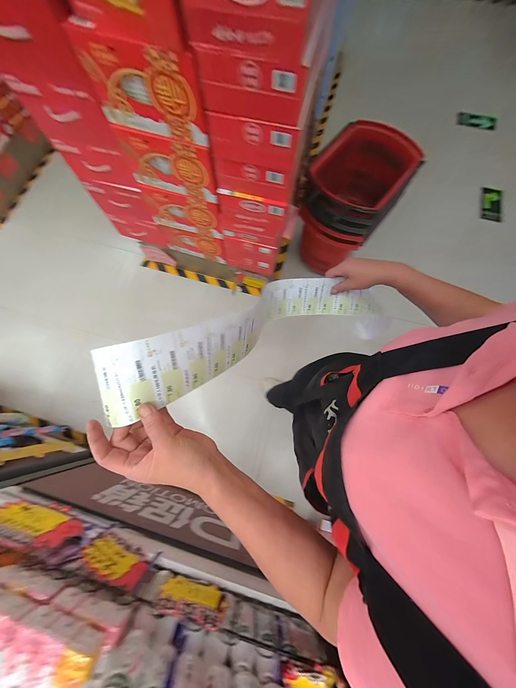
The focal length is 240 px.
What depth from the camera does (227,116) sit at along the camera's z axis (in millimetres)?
652

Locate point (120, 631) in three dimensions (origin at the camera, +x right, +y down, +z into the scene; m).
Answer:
(-0.239, 0.499, 0.421)

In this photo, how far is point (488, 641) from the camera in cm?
12.0

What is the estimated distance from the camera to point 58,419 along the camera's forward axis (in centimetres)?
152.4

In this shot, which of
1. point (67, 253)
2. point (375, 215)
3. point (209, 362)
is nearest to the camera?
point (209, 362)

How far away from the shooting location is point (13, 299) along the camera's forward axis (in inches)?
60.85

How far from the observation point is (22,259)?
5.361ft

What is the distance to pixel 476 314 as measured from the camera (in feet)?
1.420

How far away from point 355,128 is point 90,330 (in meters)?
1.729

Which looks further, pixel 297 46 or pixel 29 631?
pixel 297 46

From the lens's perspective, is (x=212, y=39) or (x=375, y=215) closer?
(x=212, y=39)

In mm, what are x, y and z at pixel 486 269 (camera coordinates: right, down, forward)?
(1596, -521, 1695)

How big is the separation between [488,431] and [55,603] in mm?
700

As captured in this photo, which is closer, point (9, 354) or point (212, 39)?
point (212, 39)

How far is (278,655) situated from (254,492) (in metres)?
0.439

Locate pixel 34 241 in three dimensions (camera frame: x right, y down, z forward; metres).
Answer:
(-1.519, -0.696, 1.648)

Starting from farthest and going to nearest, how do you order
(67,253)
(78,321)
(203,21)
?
(67,253), (78,321), (203,21)

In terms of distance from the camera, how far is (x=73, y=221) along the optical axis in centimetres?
163.6

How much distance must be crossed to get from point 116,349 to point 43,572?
22.20 inches

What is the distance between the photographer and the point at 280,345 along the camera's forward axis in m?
1.184

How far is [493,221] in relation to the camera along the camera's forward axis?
5.397 feet

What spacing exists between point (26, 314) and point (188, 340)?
180.3 centimetres

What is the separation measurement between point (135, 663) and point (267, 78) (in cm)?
116.4
